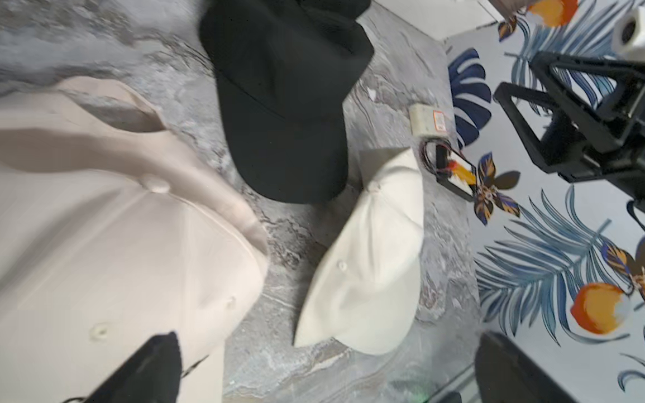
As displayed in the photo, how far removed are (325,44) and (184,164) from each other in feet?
0.526

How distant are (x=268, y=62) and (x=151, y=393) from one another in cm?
27.9

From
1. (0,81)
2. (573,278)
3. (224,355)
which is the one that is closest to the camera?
(0,81)

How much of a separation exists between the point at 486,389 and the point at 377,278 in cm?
27.6

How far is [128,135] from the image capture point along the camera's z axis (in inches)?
9.53

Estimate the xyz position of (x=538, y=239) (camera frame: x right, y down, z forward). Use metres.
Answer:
(0.405, 0.062, 0.709)

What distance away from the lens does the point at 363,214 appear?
0.368 meters

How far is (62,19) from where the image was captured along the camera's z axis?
0.251 meters

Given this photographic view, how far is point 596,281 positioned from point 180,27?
72.8 centimetres

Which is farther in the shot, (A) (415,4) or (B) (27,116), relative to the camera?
(A) (415,4)

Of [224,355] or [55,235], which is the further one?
[224,355]

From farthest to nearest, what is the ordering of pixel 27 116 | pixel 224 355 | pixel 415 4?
pixel 415 4, pixel 224 355, pixel 27 116

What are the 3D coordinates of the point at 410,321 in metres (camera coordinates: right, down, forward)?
(0.116, 0.143, 0.517)

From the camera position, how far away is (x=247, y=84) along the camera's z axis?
0.339 m

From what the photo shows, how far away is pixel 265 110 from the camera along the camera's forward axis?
36.0 centimetres

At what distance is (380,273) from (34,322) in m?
0.271

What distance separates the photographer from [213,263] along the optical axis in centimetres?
21.7

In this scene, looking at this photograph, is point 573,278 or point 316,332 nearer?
point 316,332

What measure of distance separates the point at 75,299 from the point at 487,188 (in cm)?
75.7

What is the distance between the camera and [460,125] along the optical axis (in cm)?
81.5

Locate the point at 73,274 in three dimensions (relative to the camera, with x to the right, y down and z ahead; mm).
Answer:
(-108, 28, 172)

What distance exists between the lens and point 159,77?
0.299m

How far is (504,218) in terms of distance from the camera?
2.472 feet
